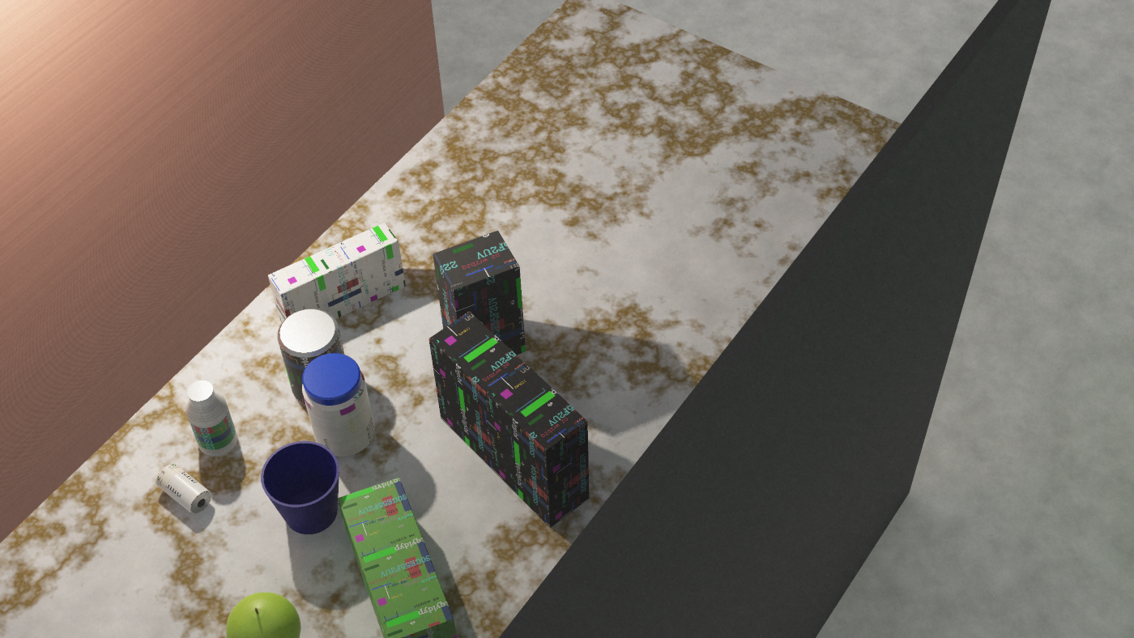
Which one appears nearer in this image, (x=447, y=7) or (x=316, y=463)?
(x=316, y=463)

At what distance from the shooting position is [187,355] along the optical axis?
99.58 inches

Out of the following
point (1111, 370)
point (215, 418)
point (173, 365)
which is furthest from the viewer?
point (1111, 370)

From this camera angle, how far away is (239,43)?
228.1 cm

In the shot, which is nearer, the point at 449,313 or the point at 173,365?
the point at 449,313

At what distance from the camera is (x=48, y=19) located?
194.0cm

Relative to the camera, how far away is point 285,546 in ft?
5.846

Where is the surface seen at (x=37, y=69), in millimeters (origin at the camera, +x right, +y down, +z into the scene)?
(-680, -321, 1963)

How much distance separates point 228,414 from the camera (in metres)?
1.830

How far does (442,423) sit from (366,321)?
7.66 inches

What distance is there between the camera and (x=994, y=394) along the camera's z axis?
2957mm

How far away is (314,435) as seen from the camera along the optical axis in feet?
6.061

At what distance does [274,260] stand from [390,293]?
66.7 cm

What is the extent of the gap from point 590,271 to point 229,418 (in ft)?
1.677

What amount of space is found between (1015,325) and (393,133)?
1296 millimetres

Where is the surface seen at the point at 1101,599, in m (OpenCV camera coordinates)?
(0.937, 0.492, 2.680)

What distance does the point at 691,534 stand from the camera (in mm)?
1586
